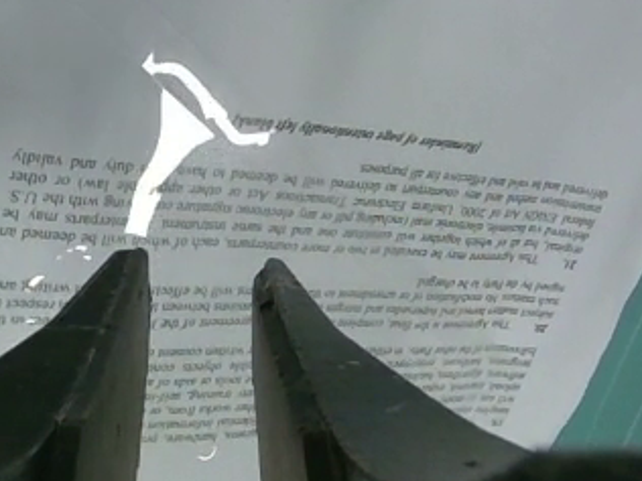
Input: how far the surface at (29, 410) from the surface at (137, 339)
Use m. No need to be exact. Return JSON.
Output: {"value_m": 0.06}
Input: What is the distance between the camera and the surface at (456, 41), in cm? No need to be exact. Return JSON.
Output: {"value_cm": 21}
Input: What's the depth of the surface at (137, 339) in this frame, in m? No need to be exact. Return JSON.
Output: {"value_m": 0.14}
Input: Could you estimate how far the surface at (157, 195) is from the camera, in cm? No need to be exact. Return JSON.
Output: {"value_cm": 19}
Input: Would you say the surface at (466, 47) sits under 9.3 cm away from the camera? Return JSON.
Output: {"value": false}
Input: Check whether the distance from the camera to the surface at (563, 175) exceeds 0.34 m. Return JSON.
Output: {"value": false}
